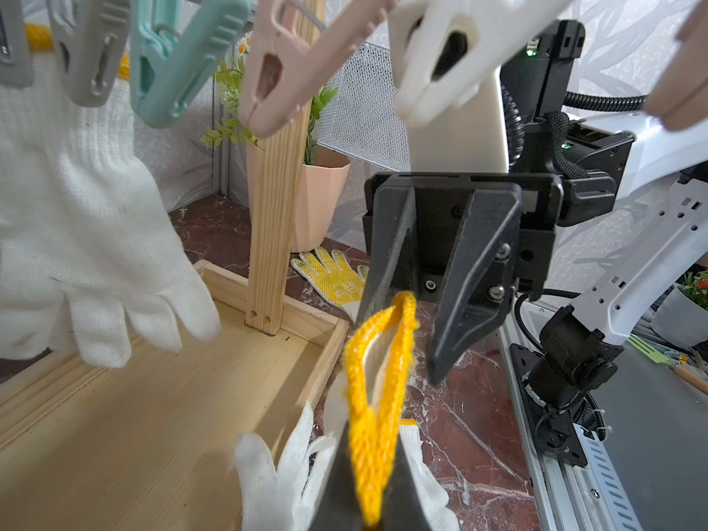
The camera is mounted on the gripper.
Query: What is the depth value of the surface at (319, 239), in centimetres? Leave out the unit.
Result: 64
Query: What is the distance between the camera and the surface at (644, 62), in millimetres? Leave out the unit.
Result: 490
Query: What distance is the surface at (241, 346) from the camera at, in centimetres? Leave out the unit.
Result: 41
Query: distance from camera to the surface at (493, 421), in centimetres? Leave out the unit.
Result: 41
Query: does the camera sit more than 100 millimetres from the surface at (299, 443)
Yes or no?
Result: Yes.
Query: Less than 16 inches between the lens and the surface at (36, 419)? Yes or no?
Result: Yes.
